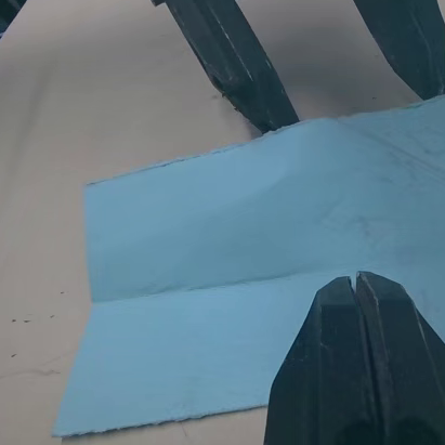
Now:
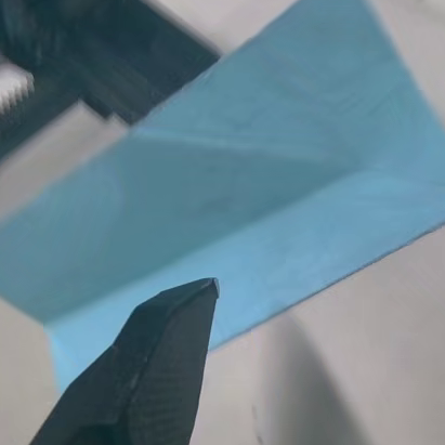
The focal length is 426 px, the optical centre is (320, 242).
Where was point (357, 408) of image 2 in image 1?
out of view
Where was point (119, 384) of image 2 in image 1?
on the gripper
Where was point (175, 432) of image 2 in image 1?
on the gripper
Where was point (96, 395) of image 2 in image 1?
on the gripper
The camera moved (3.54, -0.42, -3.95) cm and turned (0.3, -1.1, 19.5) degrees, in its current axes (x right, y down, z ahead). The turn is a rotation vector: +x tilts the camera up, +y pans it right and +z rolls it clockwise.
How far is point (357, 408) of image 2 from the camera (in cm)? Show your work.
Match in image 1: out of view, so can't triangulate
Depth: about 11.0 cm
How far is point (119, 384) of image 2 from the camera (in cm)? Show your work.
Match in image 1: it moves with the camera, so can't triangulate
Depth: about 6.0 cm
